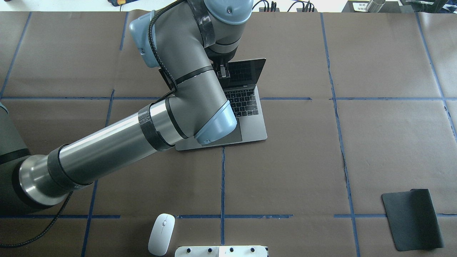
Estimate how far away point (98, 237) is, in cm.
73.2
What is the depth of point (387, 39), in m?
0.992
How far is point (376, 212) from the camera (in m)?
0.764
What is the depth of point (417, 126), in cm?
86.1
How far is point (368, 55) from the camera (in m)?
0.974
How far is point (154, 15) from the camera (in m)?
0.366
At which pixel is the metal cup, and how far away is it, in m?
(375, 6), 1.079 m
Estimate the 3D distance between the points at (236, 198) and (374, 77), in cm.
68.2
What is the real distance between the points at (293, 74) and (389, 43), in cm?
41.8
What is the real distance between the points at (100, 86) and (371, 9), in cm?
115.0
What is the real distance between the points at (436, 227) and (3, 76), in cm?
152.7
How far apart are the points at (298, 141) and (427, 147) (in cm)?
43.1
